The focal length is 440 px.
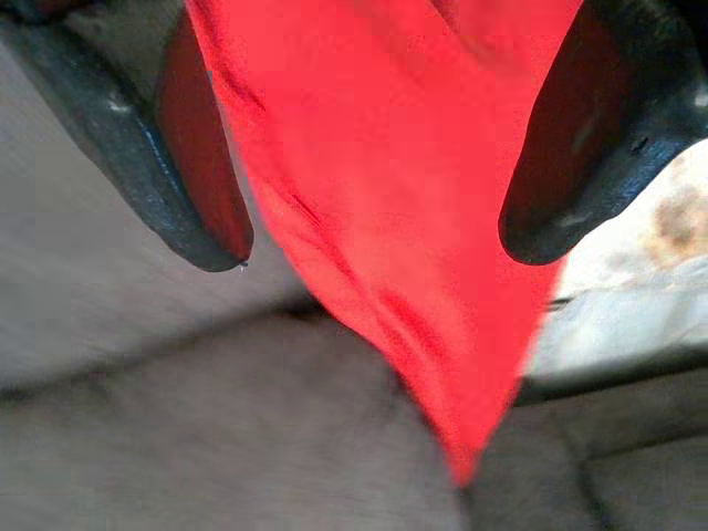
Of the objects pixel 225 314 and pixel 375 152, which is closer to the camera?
pixel 375 152

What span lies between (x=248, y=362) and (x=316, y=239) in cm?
8.9

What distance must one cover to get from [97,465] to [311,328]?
0.437ft

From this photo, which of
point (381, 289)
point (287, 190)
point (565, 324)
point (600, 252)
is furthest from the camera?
point (565, 324)

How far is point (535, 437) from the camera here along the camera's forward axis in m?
0.87

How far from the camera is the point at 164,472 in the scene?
0.22 meters

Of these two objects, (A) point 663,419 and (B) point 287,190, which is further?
(A) point 663,419

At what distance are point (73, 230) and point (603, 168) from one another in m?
0.20

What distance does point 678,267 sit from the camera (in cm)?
83.9

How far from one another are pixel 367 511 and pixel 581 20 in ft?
0.70

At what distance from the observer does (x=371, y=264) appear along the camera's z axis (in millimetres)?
206

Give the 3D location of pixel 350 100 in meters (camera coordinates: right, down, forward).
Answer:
(-0.003, -0.065, 0.174)

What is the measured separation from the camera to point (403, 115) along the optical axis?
0.18m

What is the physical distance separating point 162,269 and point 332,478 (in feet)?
0.42

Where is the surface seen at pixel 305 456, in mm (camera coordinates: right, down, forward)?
(-25, 94, 212)

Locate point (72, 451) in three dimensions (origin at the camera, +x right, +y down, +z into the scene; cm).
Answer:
(-15.7, 10.4, 23.9)

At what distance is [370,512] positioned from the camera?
21.0 cm

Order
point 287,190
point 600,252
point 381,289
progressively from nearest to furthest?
point 287,190 < point 381,289 < point 600,252

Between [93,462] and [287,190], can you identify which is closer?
[287,190]

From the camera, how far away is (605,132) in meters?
0.06

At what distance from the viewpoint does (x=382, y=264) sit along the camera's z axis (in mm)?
208

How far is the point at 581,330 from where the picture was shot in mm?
931
